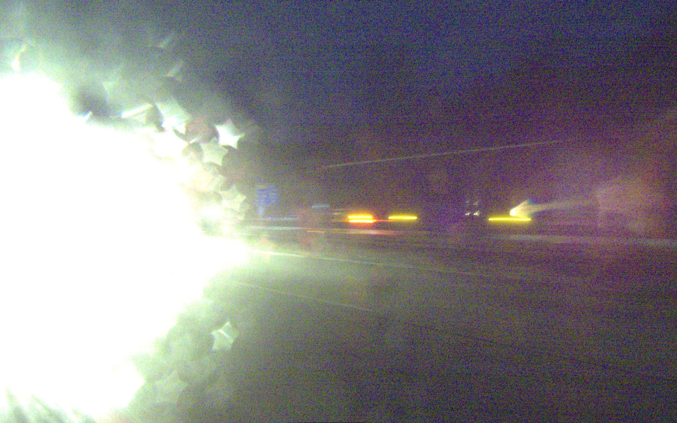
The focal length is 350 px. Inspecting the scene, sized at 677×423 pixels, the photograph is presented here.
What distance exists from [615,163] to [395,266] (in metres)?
9.79

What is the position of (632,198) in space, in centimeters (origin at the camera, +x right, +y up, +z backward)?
(1089, 42, -1280)

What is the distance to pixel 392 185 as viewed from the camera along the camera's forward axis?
19.4 metres

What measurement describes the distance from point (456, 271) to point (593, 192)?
8.53 m

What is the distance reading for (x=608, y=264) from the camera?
787cm

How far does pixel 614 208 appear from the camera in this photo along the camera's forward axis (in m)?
13.1

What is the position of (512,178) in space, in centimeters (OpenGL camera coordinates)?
(792, 136, -1553)

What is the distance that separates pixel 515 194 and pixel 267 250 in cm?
1092

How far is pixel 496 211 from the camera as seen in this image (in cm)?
1589

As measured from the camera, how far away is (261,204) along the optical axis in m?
41.5

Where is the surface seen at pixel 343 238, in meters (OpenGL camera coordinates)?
(0.38, -0.97, -12.26)

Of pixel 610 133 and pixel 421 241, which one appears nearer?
pixel 421 241

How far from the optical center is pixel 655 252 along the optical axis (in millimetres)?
7043

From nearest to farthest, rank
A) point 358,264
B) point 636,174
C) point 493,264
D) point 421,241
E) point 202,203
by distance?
point 493,264
point 421,241
point 358,264
point 636,174
point 202,203

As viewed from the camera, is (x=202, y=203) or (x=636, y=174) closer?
(x=636, y=174)

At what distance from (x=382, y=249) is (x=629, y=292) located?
6373mm

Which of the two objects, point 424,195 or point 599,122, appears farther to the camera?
point 424,195

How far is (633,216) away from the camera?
12.8 m

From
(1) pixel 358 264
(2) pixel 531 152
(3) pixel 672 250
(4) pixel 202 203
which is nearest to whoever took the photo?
(3) pixel 672 250

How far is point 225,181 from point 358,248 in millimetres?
46246

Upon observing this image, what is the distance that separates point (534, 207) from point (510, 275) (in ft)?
26.3

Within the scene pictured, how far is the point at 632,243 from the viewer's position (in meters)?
8.57

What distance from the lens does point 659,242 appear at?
23.9 ft
